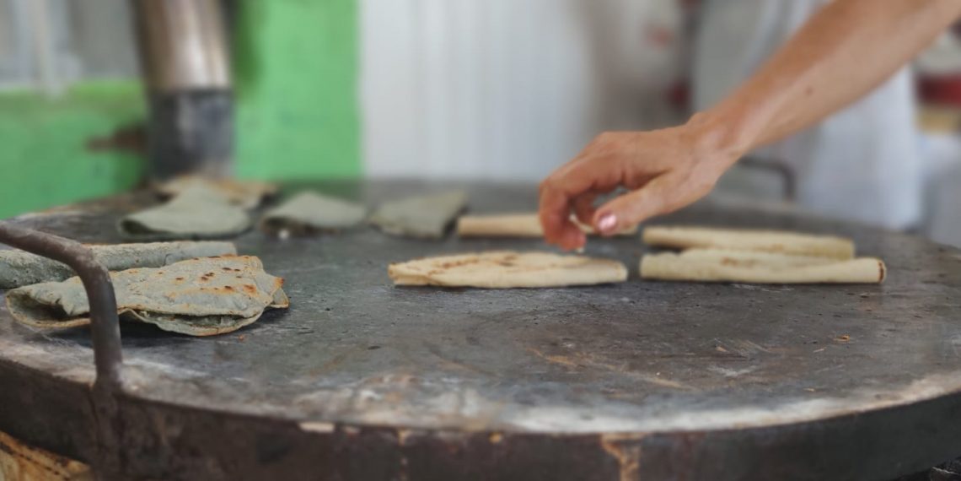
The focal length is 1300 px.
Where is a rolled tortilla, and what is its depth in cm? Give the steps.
Location: (759, 268)
Opposite edges: (641, 265), (885, 270)
Apparent span = sqrt((885 - 641)^2 + (270 - 265)^2) = 244 px
Physical span: about 16.9 cm
Depth = focal length * physical span / apparent span = 1300 * 16.9 / 244 = 90.0 cm
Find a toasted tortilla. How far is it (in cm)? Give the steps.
Location: (163, 296)
Opposite edges: (7, 306), (281, 290)
Apparent span = sqrt((281 - 7)^2 + (306 - 290)^2) = 274 px
Physical span: about 16.1 cm
Depth = focal length * physical span / apparent span = 1300 * 16.1 / 274 = 76.4 cm
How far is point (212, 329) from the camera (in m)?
0.754
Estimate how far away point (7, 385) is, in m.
0.711
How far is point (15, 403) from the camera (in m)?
0.710
